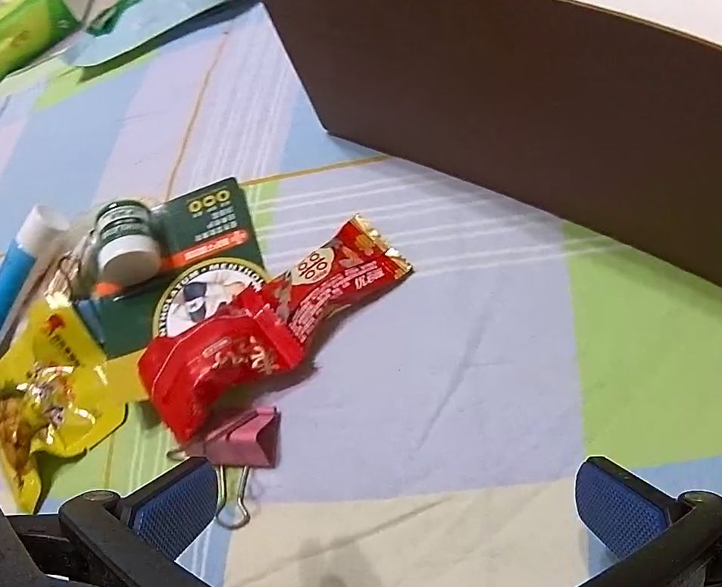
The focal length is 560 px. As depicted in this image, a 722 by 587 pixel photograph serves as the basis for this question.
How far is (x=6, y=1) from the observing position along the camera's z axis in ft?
1.64

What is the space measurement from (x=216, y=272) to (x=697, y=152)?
22.3 centimetres

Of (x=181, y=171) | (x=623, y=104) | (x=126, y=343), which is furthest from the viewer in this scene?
(x=181, y=171)

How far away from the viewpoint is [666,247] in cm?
21.5

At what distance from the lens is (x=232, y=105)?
352 millimetres

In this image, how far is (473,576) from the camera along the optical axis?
18.9 centimetres

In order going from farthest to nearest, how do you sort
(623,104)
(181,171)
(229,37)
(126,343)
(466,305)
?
(229,37) → (181,171) → (126,343) → (466,305) → (623,104)

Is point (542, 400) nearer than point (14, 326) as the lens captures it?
Yes

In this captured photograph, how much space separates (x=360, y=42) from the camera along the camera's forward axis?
22.3 centimetres

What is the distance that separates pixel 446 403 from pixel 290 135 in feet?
0.60

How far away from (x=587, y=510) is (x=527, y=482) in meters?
0.09

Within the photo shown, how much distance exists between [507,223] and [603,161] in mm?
64

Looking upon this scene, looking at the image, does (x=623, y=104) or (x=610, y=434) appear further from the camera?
(x=610, y=434)

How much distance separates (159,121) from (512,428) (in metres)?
0.31

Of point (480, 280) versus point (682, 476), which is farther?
point (480, 280)

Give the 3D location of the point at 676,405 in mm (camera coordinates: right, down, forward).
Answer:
(123, 43, 195)

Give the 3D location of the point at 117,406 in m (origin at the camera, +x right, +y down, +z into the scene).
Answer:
(-0.125, 0.056, 0.267)

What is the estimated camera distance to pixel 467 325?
23.6cm

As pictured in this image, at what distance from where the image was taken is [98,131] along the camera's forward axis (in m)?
0.39

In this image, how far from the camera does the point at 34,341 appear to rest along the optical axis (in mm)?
271

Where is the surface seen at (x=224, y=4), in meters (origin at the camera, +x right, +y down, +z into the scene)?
(-0.117, -0.244, 0.424)

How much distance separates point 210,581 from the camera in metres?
0.21

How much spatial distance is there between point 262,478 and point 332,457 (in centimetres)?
3.3
